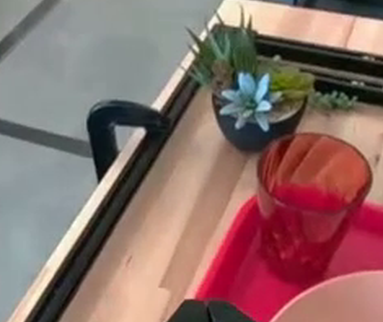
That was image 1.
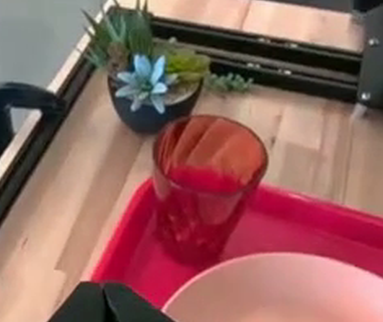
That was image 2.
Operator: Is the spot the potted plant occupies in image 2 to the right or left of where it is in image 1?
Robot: Left
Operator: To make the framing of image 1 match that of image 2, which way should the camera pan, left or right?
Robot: Right
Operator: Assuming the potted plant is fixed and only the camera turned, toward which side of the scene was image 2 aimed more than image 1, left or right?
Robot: Right
